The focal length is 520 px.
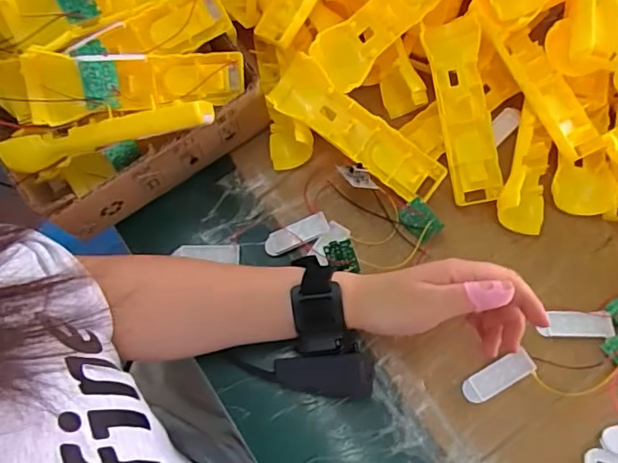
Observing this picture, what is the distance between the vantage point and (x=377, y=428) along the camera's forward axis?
0.40m

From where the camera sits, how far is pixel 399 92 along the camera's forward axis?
497 mm

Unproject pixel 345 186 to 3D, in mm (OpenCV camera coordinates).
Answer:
(32, -41, 466)

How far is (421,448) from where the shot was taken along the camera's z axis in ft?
1.29

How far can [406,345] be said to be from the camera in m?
0.42

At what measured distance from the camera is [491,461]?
38.2cm

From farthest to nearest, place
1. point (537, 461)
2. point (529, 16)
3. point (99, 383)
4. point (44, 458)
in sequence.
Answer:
1. point (529, 16)
2. point (537, 461)
3. point (99, 383)
4. point (44, 458)

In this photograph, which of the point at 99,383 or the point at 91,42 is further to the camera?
the point at 91,42

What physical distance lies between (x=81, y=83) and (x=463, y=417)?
382mm

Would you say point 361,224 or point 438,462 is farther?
point 361,224

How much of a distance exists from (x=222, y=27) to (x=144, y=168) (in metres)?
0.14

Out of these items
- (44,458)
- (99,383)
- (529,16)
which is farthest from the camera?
(529,16)

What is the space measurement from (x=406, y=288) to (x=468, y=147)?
0.18m

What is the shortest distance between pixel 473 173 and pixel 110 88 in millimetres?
306

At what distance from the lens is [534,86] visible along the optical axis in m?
0.44

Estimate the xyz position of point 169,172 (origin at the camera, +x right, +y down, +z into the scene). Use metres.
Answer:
(-0.119, -0.050, 0.444)

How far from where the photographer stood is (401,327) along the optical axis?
347 mm

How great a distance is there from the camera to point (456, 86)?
45.9cm

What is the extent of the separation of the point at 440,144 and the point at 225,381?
0.919ft

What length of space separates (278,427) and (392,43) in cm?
33.3

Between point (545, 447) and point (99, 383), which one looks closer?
point (99, 383)

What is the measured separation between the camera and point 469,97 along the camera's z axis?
459 mm

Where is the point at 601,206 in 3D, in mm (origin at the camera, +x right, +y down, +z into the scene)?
(247, -21, 441)
